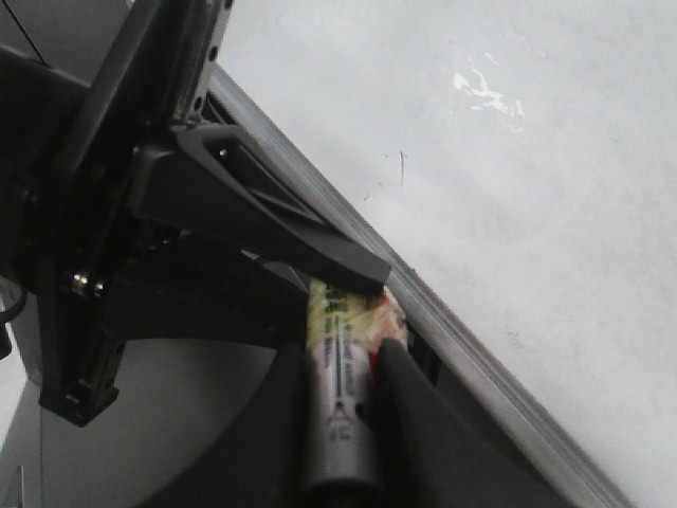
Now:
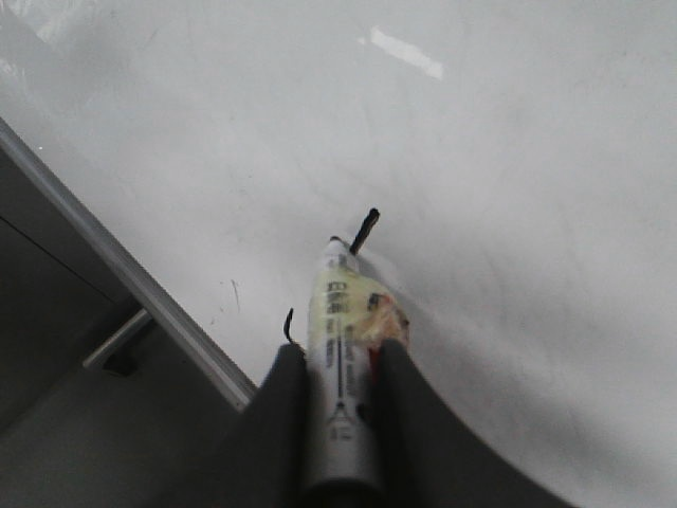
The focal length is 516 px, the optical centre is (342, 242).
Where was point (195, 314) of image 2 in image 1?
[347, 192]
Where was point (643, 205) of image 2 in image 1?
out of view
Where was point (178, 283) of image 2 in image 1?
[335, 161]
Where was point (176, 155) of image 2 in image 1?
[365, 30]
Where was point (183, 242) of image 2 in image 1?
[351, 119]
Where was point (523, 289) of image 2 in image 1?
out of view
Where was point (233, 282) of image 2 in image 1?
[401, 154]
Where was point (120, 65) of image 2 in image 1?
out of view
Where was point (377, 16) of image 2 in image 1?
out of view
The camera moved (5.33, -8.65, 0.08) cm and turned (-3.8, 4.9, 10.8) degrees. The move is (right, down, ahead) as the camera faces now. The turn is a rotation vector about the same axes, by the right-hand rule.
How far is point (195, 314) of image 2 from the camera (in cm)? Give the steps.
Same point in image 1: (347, 192)
Lens distortion: small
Without the rotation = (347, 192) rotated by (3.8, -4.9, -10.8) degrees = (290, 161)
Parallax in y = 161 - 314 = -153 px
Pixels from centre = 161 - 242 = -81 px
Depth = (focal length × move down - pixels from centre × move ahead) / parallax = (516 × (-8.65) - (-81) × 0.08) / (-153) = (-4463.4 - (-6.48)) / (-153) = -4456.92 / (-153) = 29.1 cm
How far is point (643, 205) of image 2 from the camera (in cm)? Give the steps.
Same point in image 1: out of view, so can't triangulate
Depth by eye ≈ 14.7 cm
